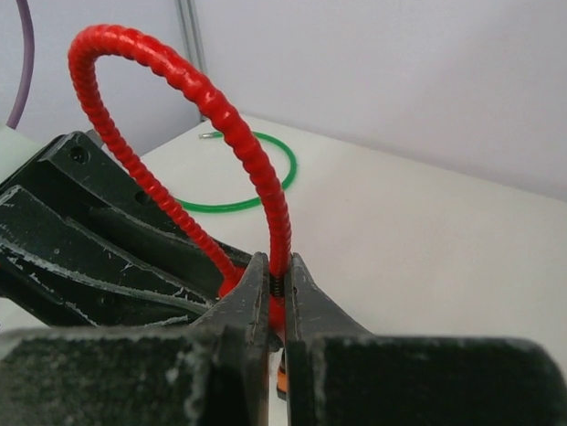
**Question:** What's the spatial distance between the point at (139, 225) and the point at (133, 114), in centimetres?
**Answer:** 79.4 cm

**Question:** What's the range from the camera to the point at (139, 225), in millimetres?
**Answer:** 168 mm

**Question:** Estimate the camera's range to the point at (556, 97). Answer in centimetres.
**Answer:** 57.6 cm

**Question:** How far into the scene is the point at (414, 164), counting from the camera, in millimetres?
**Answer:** 744 mm

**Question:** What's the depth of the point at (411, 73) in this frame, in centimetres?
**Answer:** 68.2 cm

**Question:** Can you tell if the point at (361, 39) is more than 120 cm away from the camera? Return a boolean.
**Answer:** false

